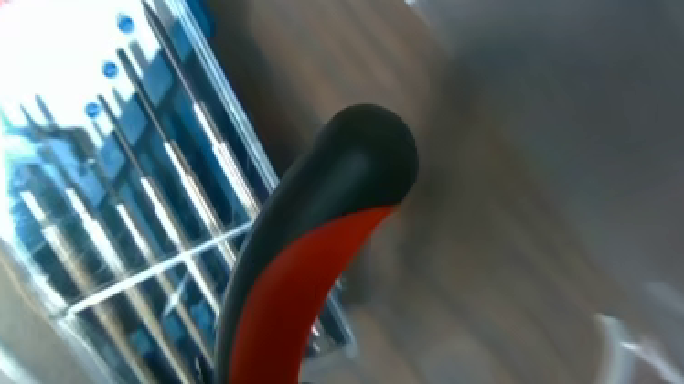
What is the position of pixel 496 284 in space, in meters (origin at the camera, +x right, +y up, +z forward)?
(0.044, -0.027, 0.179)

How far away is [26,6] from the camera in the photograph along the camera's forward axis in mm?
133

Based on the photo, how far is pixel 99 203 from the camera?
14.4cm

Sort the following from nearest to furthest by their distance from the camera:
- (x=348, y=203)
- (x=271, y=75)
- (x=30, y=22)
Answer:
(x=348, y=203) < (x=30, y=22) < (x=271, y=75)

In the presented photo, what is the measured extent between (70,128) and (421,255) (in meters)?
0.101

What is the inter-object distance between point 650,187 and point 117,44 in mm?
147

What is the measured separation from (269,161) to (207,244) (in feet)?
0.088

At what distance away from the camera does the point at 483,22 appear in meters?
0.159

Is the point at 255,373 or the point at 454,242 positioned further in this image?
the point at 454,242

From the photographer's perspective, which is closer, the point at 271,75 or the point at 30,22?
the point at 30,22

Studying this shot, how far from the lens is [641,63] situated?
0.554 ft

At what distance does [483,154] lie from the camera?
168 mm

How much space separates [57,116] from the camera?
136mm

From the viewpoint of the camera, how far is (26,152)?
139 mm

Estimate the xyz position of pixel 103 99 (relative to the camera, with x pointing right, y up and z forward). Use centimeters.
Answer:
(-5.7, 2.2, 13.7)

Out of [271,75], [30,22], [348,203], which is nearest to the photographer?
[348,203]

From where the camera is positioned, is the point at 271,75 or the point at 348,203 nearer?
the point at 348,203

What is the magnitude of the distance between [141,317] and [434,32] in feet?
0.352

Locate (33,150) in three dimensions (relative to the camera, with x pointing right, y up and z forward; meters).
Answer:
(-0.077, 0.011, 0.139)

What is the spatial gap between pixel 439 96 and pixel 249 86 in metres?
0.050

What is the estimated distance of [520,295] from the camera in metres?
0.181

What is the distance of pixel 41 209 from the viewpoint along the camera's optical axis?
144mm
